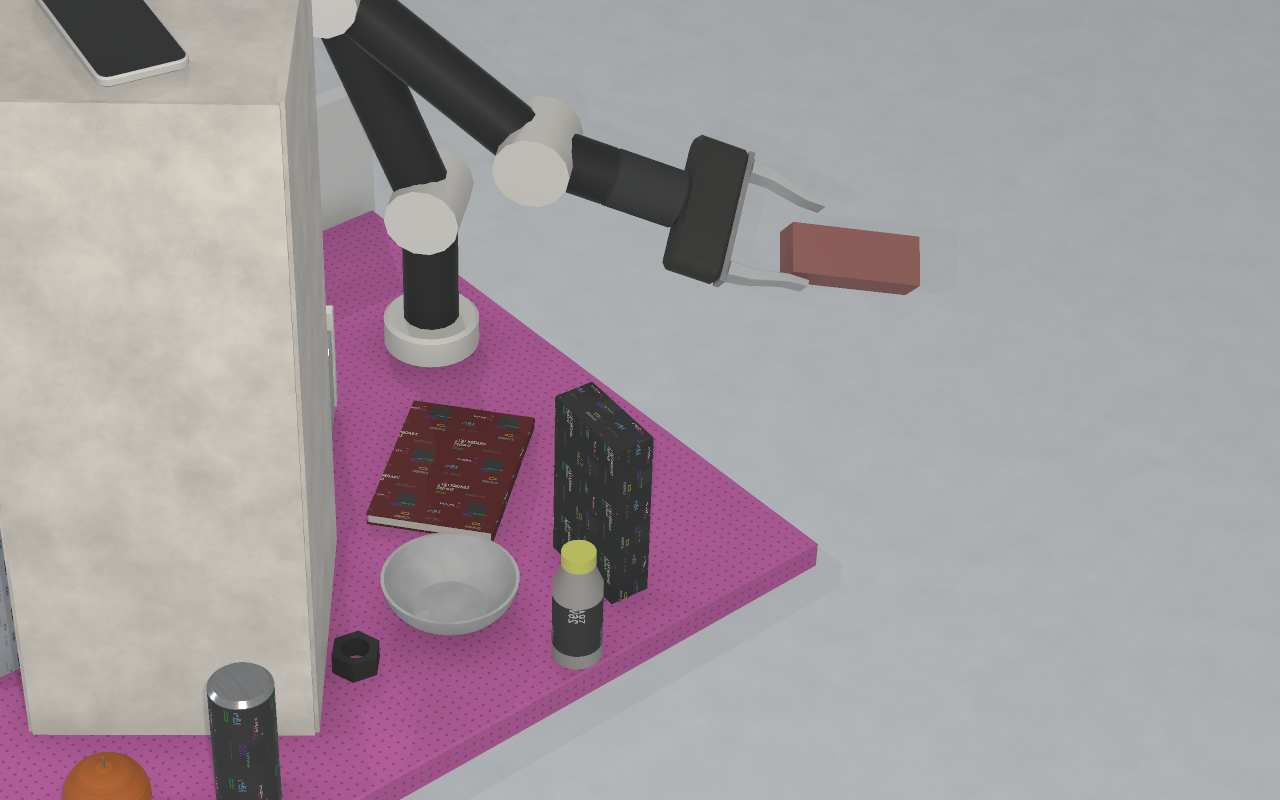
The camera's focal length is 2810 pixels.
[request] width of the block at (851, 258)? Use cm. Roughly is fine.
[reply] About 6 cm.
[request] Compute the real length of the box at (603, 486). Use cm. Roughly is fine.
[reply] It's about 17 cm long.
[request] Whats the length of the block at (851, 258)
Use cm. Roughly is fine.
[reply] Probably 14 cm.
